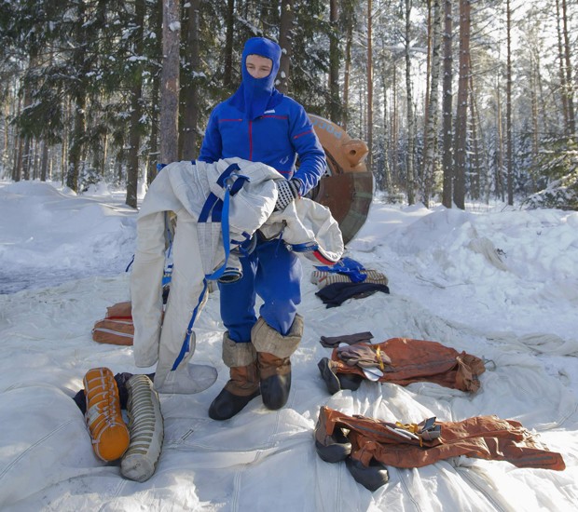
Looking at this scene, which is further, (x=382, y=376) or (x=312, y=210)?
(x=382, y=376)

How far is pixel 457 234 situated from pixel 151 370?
517 centimetres

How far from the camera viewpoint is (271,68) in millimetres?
2201

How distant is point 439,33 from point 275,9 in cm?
406

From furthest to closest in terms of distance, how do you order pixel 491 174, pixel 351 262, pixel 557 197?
pixel 491 174
pixel 557 197
pixel 351 262

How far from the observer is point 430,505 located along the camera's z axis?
1487 mm

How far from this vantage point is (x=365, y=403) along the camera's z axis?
2.32m

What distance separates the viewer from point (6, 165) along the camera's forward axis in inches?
1618

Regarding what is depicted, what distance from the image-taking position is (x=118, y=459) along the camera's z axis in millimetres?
1651

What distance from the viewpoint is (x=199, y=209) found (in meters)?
1.83

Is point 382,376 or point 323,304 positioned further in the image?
point 323,304

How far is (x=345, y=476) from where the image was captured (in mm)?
1594

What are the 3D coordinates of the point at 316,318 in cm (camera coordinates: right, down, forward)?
(26, 60, 420)

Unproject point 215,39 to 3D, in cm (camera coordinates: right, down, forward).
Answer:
(-187, -554, 1125)

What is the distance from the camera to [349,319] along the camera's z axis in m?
4.03

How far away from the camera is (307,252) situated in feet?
7.07

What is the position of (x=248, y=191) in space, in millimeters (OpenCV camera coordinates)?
(-174, -278, 1888)

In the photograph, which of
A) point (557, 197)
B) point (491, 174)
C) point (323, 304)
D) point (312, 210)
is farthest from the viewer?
point (491, 174)

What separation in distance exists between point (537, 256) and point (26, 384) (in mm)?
5686

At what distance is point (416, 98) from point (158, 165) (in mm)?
32156

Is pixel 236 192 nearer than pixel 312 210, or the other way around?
pixel 236 192

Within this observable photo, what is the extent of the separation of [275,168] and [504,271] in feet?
14.5

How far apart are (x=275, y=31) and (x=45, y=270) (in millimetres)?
7771
